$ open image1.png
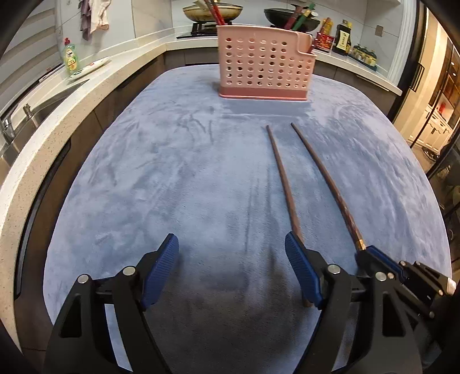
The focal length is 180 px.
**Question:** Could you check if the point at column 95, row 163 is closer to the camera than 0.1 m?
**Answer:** No.

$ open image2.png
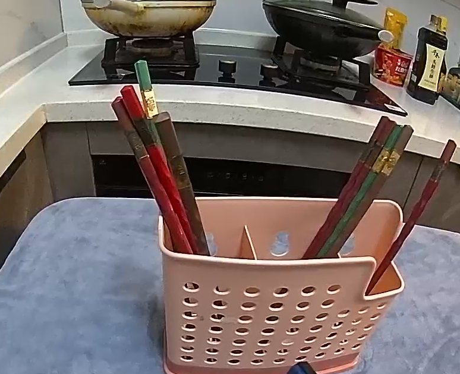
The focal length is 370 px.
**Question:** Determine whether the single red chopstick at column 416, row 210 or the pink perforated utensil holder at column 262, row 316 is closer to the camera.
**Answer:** The pink perforated utensil holder.

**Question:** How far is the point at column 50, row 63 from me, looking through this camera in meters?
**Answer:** 0.879 m.

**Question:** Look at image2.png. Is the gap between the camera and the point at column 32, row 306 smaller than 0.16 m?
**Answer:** No.

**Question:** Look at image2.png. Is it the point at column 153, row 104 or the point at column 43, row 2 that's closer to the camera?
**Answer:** The point at column 153, row 104.

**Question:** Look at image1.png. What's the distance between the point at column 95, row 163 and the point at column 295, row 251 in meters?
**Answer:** 0.284 m.

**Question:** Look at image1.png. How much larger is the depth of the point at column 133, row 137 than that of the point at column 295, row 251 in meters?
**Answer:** 0.150 m.

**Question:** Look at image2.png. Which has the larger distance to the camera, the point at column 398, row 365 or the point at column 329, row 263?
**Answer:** The point at column 398, row 365.

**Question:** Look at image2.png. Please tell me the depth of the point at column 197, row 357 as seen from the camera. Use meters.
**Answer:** 0.260 m.

